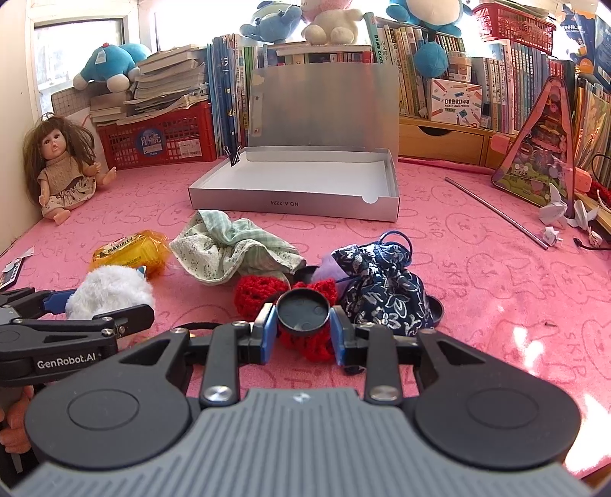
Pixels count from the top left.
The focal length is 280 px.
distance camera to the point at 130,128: 0.612 metres
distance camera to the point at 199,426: 0.044 metres
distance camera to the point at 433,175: 0.495 metres
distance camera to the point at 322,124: 0.553 metres
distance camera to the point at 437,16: 0.427 metres
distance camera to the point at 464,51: 0.453 metres
